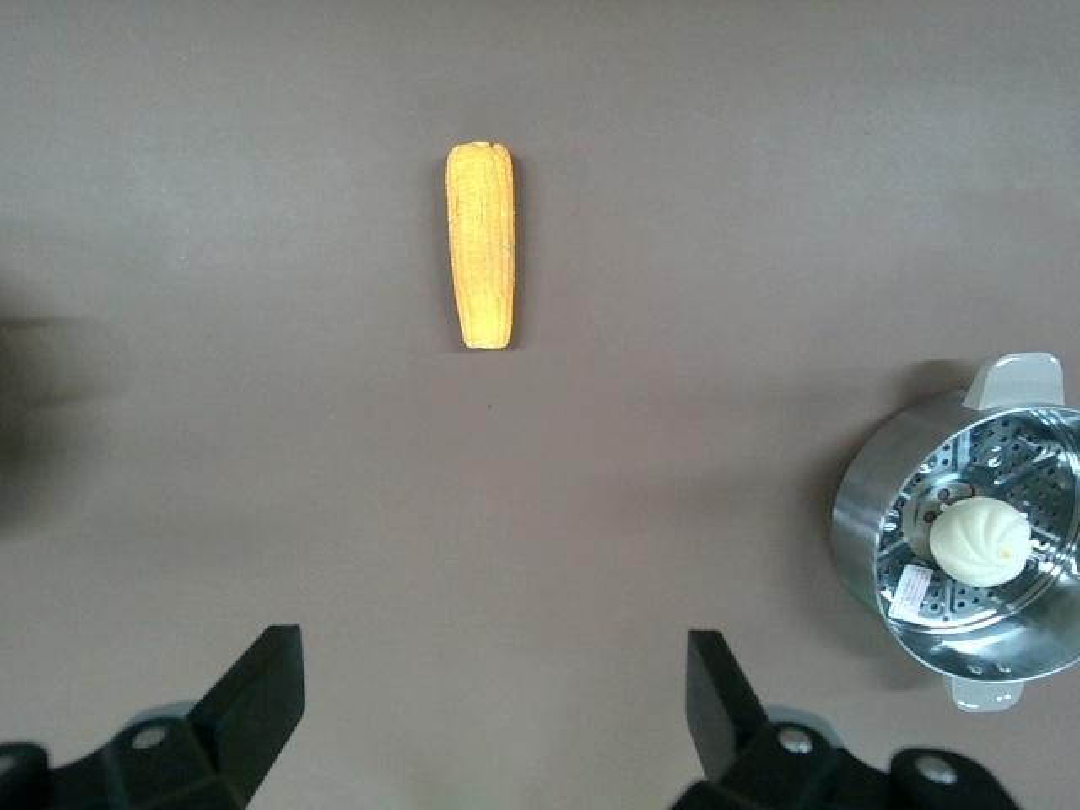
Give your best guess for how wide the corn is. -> roughly 4.8 centimetres
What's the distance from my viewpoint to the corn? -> roughly 47.3 centimetres
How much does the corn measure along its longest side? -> roughly 15.1 centimetres
